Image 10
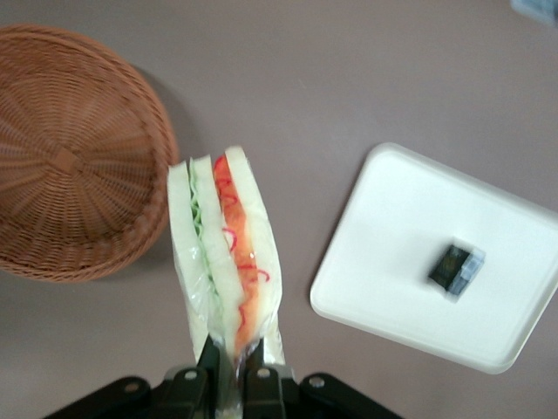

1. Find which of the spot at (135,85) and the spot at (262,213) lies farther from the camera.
spot at (135,85)
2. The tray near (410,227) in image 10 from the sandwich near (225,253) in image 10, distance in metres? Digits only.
0.416
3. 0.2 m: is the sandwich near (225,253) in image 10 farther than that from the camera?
no
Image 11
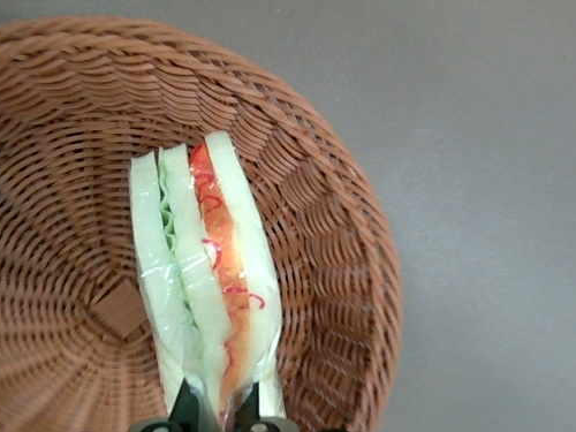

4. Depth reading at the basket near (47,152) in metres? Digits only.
0.233
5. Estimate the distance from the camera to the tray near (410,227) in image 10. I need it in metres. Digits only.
0.498
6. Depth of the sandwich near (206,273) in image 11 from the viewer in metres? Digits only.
0.145
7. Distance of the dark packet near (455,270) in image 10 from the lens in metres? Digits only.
0.487
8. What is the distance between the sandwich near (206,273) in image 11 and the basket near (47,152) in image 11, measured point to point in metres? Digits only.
0.143
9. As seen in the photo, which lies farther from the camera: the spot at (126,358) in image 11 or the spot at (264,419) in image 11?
spot at (126,358) in image 11
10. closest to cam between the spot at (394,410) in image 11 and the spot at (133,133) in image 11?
spot at (133,133) in image 11
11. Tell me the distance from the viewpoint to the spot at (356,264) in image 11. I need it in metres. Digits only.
0.229
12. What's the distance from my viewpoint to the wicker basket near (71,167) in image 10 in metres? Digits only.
0.425
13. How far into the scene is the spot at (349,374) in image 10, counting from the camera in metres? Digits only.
0.539
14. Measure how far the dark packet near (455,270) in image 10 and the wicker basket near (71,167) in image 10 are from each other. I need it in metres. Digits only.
0.540
